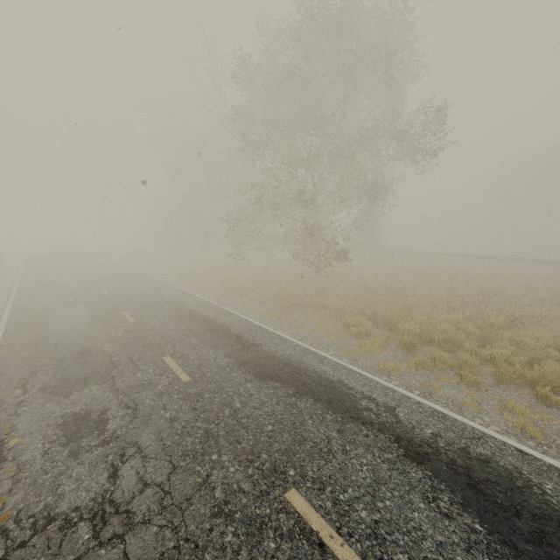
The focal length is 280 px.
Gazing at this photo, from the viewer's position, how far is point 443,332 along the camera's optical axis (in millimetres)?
9805

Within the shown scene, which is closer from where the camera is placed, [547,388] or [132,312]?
[547,388]

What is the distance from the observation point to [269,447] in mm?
4480

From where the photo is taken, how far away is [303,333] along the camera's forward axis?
389 inches

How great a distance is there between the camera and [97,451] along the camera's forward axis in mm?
4438

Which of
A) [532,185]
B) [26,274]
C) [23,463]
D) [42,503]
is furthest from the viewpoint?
[532,185]

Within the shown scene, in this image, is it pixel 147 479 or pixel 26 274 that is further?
pixel 26 274

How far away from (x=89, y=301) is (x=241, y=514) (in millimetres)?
12548

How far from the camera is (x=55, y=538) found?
3.23m

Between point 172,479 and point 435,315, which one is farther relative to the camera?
point 435,315

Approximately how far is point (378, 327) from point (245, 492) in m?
8.27

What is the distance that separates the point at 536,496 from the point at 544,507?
15 cm

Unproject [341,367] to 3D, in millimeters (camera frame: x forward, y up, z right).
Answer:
(7250, -2254, 1597)

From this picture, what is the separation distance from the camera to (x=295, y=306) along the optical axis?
13.1m

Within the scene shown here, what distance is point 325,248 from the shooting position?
15141mm

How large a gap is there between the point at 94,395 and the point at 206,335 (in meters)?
3.52

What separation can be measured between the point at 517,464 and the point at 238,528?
4.27 meters

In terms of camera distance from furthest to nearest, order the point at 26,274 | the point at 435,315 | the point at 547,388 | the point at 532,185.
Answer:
the point at 532,185 > the point at 26,274 > the point at 435,315 > the point at 547,388

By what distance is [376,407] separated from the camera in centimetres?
559

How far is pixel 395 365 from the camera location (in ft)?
24.5

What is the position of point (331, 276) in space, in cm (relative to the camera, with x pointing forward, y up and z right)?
(1805, 20, 330)

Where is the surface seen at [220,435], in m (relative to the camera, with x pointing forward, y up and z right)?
(4.73, -2.63, -1.01)
